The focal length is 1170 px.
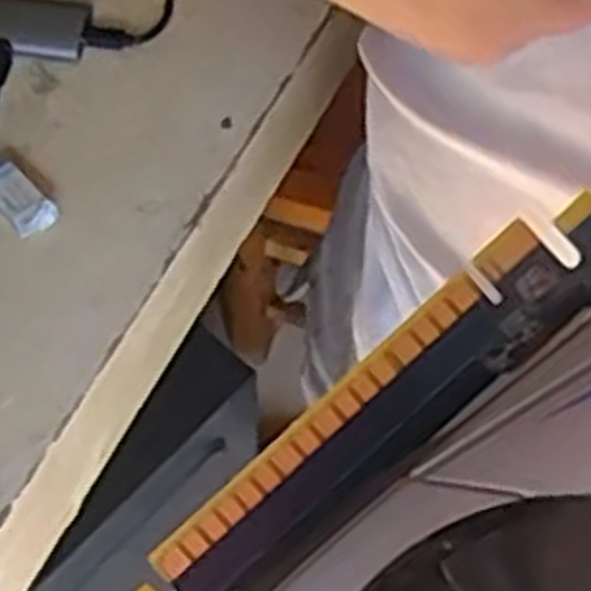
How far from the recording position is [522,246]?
197mm

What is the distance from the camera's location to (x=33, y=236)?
57.9 centimetres

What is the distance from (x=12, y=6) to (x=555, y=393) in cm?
54.2

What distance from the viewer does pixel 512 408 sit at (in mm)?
167

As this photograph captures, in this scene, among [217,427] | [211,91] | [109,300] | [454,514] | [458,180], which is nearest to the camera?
[454,514]

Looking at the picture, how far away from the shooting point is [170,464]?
1001mm

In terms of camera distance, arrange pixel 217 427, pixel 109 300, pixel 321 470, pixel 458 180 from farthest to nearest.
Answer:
pixel 217 427 → pixel 109 300 → pixel 458 180 → pixel 321 470

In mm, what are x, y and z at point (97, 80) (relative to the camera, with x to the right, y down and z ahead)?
(-107, -116, 634)

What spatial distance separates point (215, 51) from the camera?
0.65 meters

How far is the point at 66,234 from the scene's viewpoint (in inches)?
22.98

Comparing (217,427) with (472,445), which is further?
(217,427)

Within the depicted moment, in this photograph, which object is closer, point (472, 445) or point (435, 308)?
point (472, 445)

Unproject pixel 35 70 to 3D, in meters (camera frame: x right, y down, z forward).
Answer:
(-0.139, -0.120, 0.631)

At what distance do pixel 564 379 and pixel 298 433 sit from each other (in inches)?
1.89

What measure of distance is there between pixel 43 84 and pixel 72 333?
154 mm

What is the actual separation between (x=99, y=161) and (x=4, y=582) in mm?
218

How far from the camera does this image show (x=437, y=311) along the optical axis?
19.6 cm

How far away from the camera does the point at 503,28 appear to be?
20.6 centimetres

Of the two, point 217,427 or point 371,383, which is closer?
point 371,383

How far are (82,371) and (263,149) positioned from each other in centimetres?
16.7

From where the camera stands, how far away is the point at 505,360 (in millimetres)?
195

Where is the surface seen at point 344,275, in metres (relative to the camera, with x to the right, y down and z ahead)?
(0.027, -0.011, 0.642)
